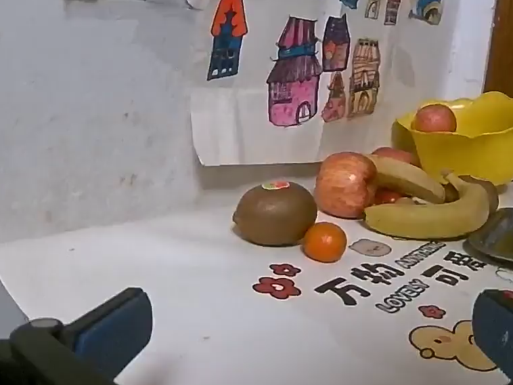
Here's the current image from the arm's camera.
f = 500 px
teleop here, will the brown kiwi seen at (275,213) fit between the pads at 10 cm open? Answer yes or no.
Yes
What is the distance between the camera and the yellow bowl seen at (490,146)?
Approx. 628 mm
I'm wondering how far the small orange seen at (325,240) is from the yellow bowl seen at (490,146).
Approx. 341 mm
